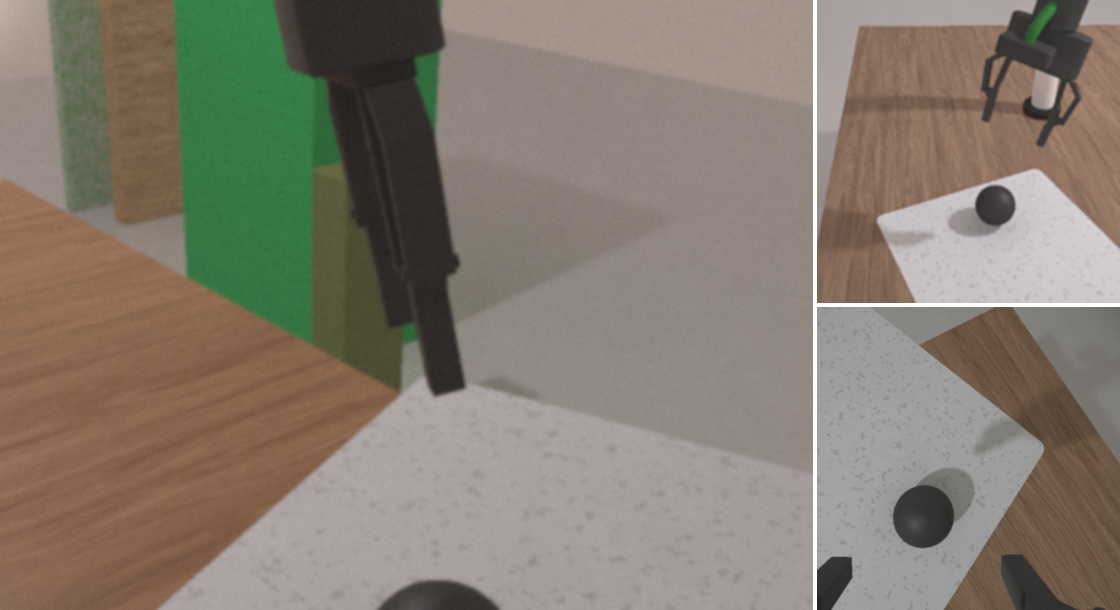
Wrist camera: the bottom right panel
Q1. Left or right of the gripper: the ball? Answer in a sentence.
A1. Pretty sure it's left.

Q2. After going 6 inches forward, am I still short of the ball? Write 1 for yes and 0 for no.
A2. 0

